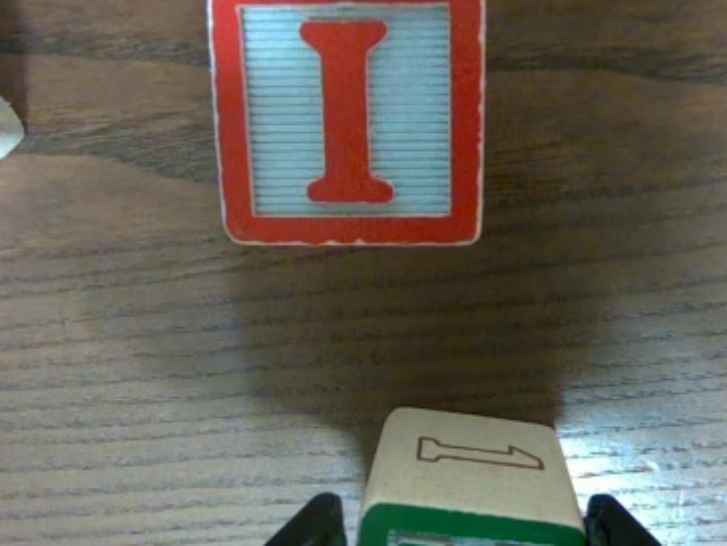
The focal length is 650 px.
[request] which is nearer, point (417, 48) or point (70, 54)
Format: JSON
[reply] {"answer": "point (417, 48)"}
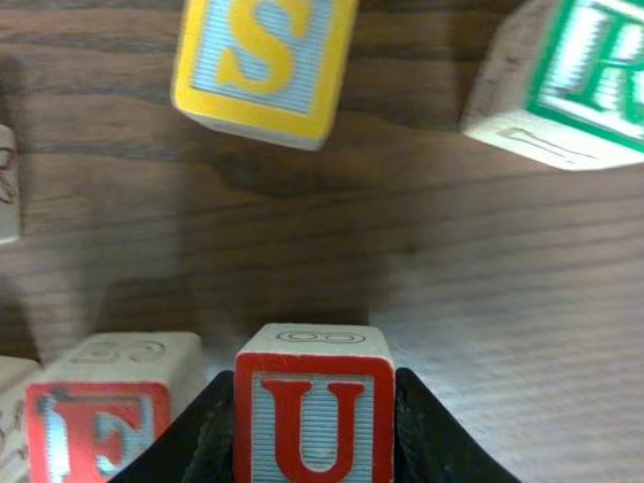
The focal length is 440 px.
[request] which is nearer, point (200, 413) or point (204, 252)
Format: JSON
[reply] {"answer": "point (200, 413)"}
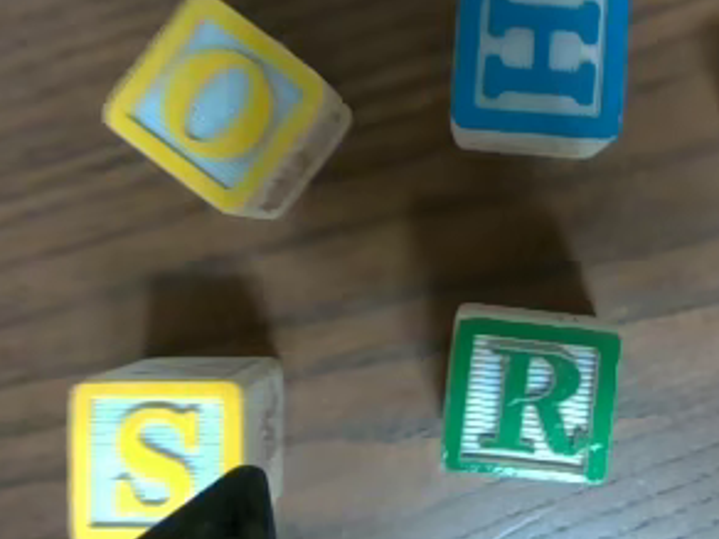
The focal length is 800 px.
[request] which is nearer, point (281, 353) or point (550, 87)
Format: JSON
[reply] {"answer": "point (550, 87)"}
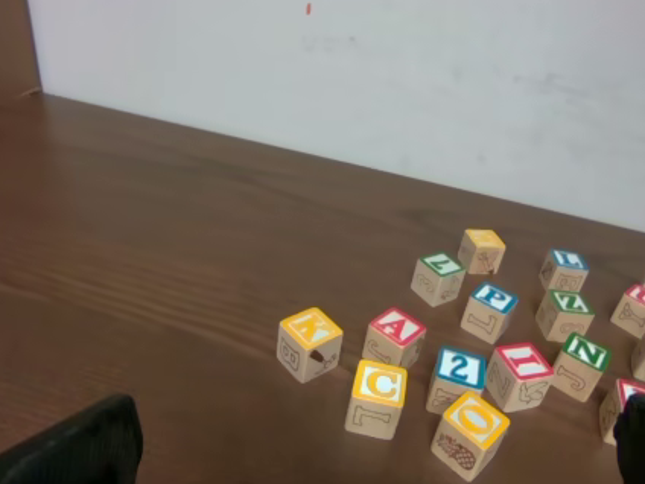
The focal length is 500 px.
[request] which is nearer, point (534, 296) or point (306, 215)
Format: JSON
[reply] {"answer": "point (534, 296)"}
